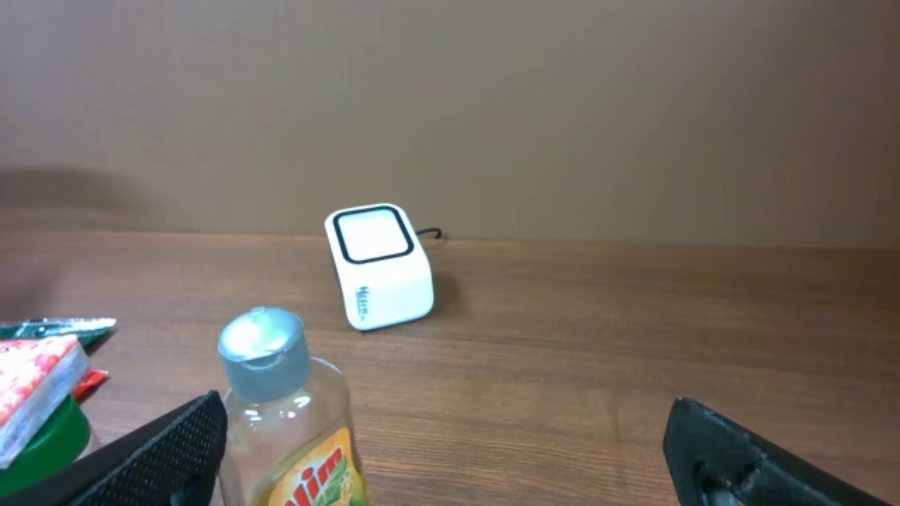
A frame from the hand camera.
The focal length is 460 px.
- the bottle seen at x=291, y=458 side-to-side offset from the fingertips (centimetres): left: 6.1
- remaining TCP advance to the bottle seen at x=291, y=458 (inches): 2.3
